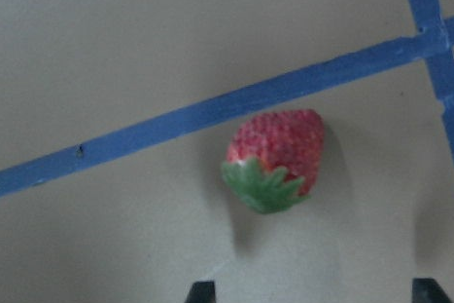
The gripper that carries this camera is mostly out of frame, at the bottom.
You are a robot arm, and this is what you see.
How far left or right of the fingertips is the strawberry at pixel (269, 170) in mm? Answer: left: 15
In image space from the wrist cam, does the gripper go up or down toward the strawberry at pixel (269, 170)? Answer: up
